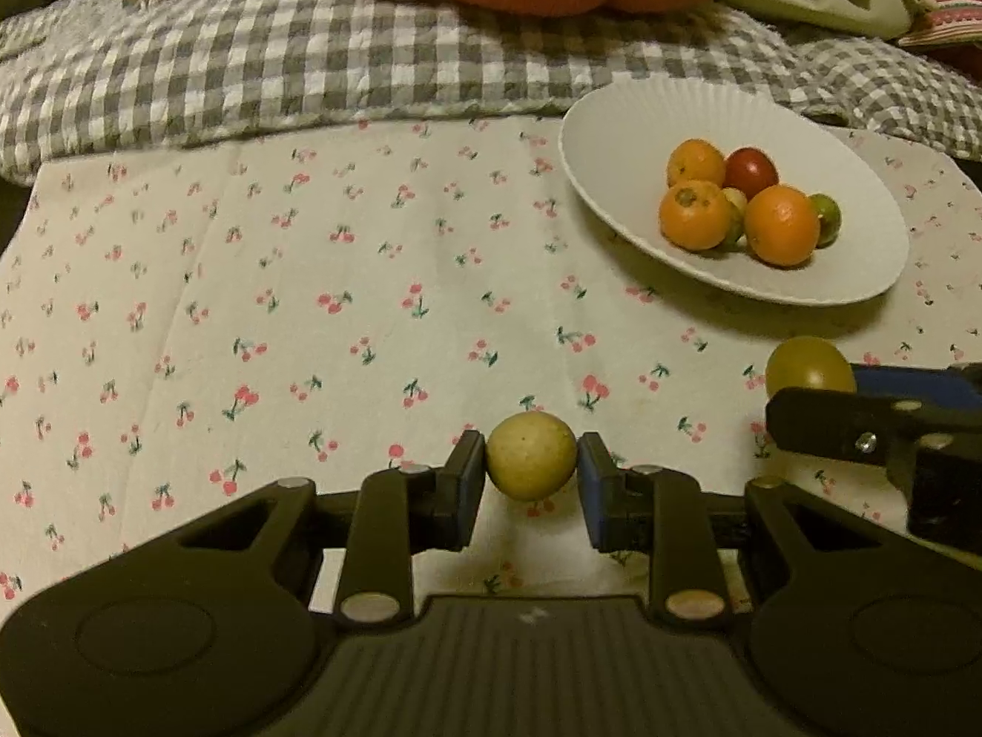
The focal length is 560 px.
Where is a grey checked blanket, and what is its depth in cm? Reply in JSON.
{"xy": [243, 54], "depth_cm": 32.4}
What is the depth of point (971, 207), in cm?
35.4
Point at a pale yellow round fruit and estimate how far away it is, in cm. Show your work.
Position in the image: (530, 456)
Opposite edges: (529, 411), (535, 502)
Span in pixels = √((535 - 529)² + (502 - 411)²) = 91 px
Actual span ≈ 2.5 cm
Depth = focal length × actual span / span in pixels = 560 × 2.5 / 91 = 15.4 cm
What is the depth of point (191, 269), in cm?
25.8
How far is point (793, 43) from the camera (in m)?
0.539
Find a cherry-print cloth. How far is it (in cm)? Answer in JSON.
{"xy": [317, 277], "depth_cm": 26.2}
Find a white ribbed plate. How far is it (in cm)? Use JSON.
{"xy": [614, 151], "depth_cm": 31.2}
